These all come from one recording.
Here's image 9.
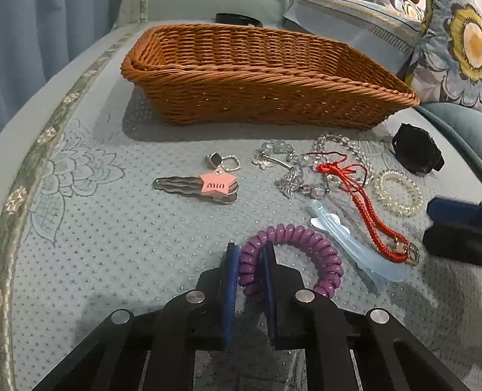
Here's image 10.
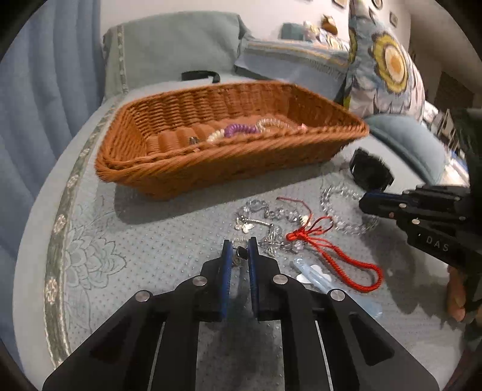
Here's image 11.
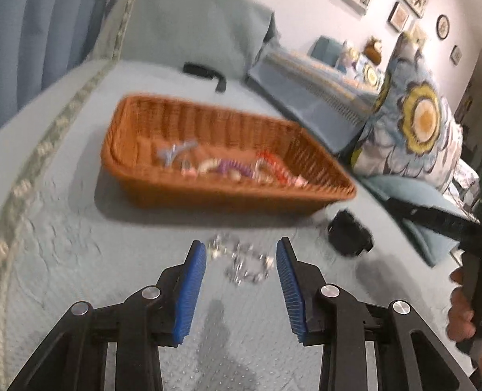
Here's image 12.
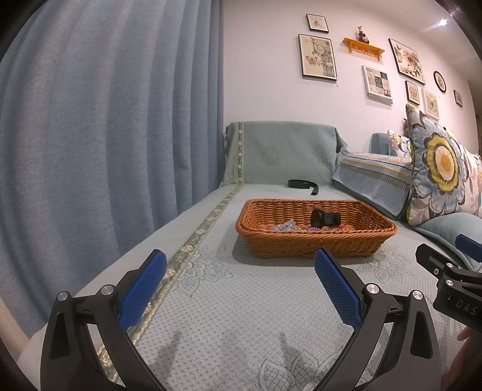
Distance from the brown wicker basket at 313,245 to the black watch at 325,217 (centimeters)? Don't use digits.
eight centimetres

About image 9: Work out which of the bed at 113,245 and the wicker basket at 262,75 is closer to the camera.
the bed

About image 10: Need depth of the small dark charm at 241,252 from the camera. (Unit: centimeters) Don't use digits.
thirteen centimetres

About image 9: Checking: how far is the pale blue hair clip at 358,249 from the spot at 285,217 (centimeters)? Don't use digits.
five centimetres

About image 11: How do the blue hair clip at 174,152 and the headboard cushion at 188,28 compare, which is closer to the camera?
the blue hair clip

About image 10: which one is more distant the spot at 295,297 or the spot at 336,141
the spot at 336,141

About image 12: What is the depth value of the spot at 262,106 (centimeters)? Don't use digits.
one hundred thirty-three centimetres

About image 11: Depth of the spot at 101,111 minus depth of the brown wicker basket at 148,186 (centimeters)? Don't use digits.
nineteen centimetres

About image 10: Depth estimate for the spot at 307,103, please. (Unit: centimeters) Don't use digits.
twenty-six centimetres

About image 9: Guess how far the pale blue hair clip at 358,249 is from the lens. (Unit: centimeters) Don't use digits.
fourteen centimetres

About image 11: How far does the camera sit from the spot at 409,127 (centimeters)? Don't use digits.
forty-five centimetres

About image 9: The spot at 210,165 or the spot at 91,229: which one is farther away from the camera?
the spot at 210,165

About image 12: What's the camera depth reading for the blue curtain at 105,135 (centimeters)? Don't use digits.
thirty-four centimetres

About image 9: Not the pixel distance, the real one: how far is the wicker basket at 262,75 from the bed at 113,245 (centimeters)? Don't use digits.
fourteen centimetres

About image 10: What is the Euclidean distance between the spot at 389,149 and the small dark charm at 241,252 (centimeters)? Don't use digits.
forty-four centimetres

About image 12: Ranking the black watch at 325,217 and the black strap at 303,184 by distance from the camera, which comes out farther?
the black strap

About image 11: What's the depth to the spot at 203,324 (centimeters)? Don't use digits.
sixteen centimetres

